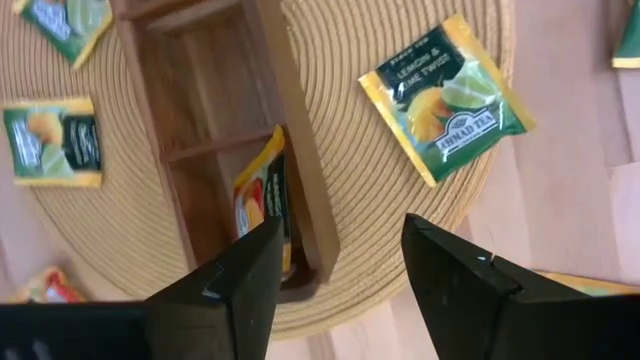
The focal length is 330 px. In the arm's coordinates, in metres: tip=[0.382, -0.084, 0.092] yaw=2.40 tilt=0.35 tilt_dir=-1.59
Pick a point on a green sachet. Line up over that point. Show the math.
Green sachet: at (438, 91)
Going straight down, the gripper lands at: (372, 191)
Gap right in the picture ~ 0.037 m
Gap up in the picture ~ 0.059 m
Picture right, in the arm's axes = (cos(yaw), sin(yaw)) = (cos(2.40), sin(2.40)) = (-0.737, 0.675)
Picture up, in the arm's axes = (-sin(yaw), cos(yaw)) = (-0.675, -0.737)
Move = gap right * picture right + gap up * picture up = 0.037 * (-0.737, 0.675) + 0.059 * (-0.675, -0.737) = (-0.067, -0.019) m
New position = tip + move = (0.382, -0.084) + (-0.067, -0.019) = (0.315, -0.103) m
Distance to move = sqrt((-0.067)**2 + (-0.019)**2) = 0.070 m
Lined up already (within 0.02 m)? 0.070 >= 0.02, so no
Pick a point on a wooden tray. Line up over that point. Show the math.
Wooden tray: at (207, 48)
Going straight down, the gripper lands at: (372, 191)
Gap right in the picture ~ -0.102 m
Gap up in the picture ~ 0.089 m
Picture right, in the arm's axes = (cos(yaw), sin(yaw)) = (cos(2.40), sin(2.40)) = (-0.737, 0.675)
Picture up, in the arm's axes = (-sin(yaw), cos(yaw)) = (-0.675, -0.737)
Move = gap right * picture right + gap up * picture up = -0.102 * (-0.737, 0.675) + 0.089 * (-0.675, -0.737) = (0.015, -0.134) m
New position = tip + move = (0.382, -0.084) + (0.015, -0.134) = (0.397, -0.218) m
Distance to move = sqrt(0.015**2 + (-0.134)**2) = 0.135 m
Lined up already (within 0.02 m)? 0.135 >= 0.02, so no
